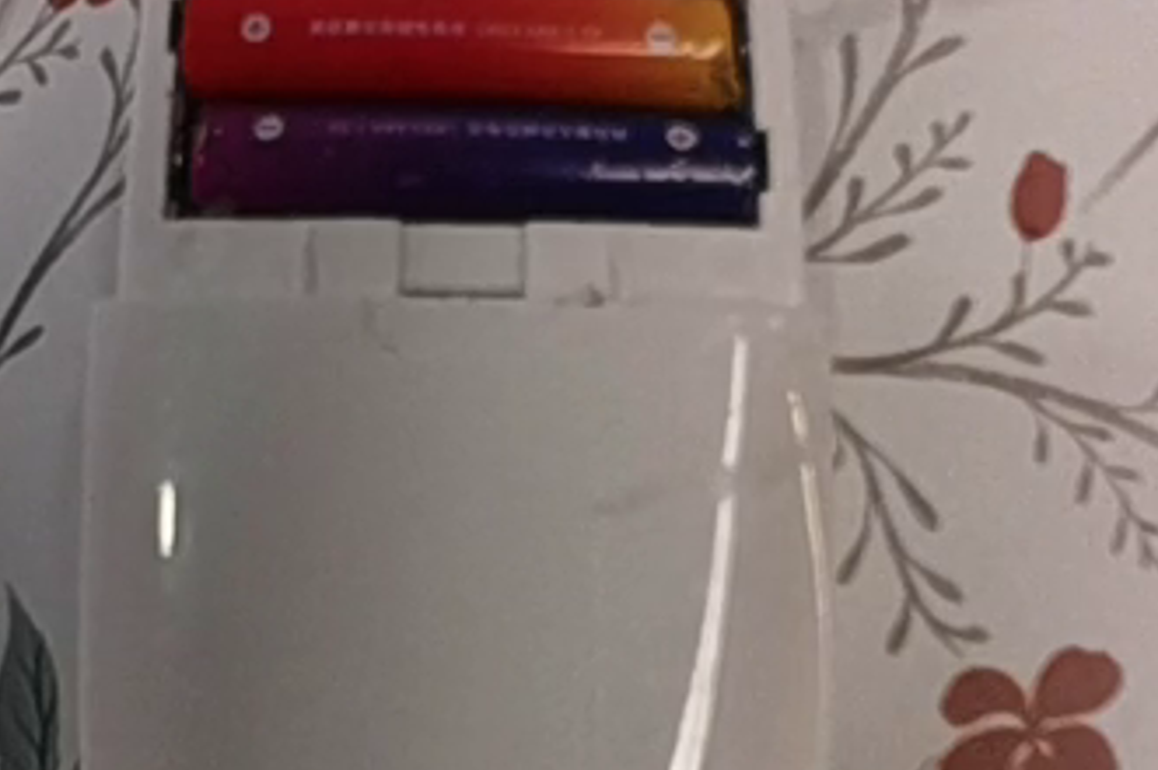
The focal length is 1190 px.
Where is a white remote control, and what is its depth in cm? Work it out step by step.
Position in the image: (446, 701)
Edges: (85, 616), (820, 616)
Apparent size = 820 − 85 = 735 px
Physical size ≈ 5.2 cm
Distance from the camera = focal length × physical size ÷ apparent size = 1190 × 5.2 ÷ 735 = 8.4 cm
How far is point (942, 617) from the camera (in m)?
0.095
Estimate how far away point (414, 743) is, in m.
0.081
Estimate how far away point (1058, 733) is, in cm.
9.2
